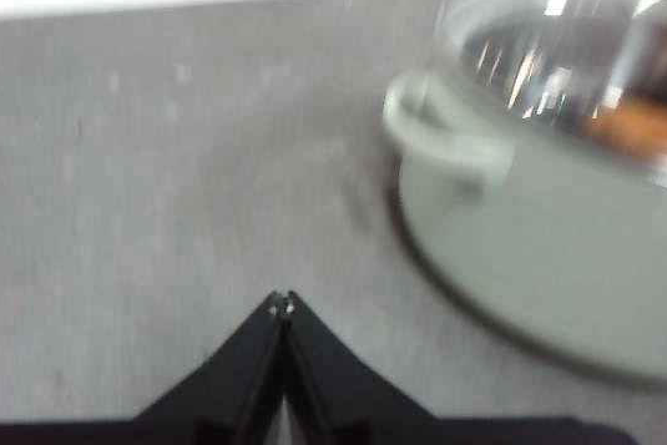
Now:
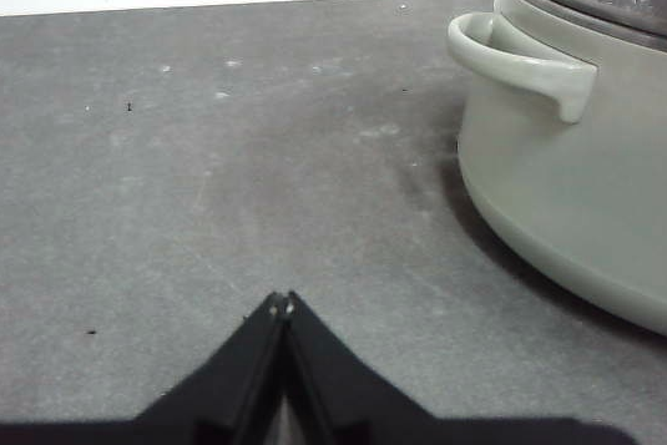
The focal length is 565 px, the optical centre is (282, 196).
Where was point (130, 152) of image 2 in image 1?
[84, 178]
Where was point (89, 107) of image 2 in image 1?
[39, 128]
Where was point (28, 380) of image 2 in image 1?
hidden
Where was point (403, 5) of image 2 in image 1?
[348, 3]
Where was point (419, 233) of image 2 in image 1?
[365, 257]
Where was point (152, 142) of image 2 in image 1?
[106, 166]
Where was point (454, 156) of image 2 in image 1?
[397, 173]
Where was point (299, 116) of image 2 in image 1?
[251, 132]
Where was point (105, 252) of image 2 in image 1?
[66, 291]
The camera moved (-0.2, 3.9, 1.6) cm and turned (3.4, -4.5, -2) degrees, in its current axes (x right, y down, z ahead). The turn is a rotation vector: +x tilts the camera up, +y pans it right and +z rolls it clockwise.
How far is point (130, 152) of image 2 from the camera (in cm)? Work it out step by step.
Same point in image 1: (84, 178)
Lens distortion: small
Without the rotation = (84, 178) rotated by (-3.4, 4.5, 2) degrees = (133, 206)
Parallax in y = 206 − 152 = 54 px
Pixels from centre = 206 − 196 = 10 px
Depth = (focal length × move down − pixels from centre × move ahead) ÷ parallax = (565 × 3.9 − 10 × 1.6) ÷ 54 = (2203.5 − 16) ÷ 54 = 2187.5 ÷ 54 = 40.5 cm
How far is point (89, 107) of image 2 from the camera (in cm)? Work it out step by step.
Same point in image 1: (39, 128)
Lens distortion: small
Without the rotation = (39, 128) rotated by (-3.4, 4.5, 2) degrees = (93, 156)
Parallax in y = 156 − 107 = 49 px
Pixels from centre = 156 − 196 = -40 px
Depth = (focal length × move down − pixels from centre × move ahead) ÷ parallax = (565 × 3.9 − (-40) × 1.6) ÷ 49 = (2203.5 − (-64)) ÷ 49 = 2267.5 ÷ 49 = 46.3 cm
